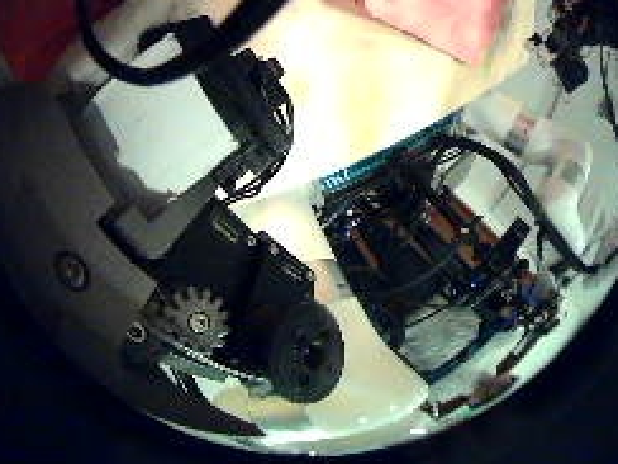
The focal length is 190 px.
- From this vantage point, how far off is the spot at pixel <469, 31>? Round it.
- Its depth is about 0.10 m.
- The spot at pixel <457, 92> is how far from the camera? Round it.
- I'd say 0.18 m.
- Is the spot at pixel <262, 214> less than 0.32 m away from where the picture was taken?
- Yep.
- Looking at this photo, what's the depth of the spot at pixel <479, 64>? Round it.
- 0.15 m or so.
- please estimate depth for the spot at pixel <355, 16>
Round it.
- Looks like 0.07 m.
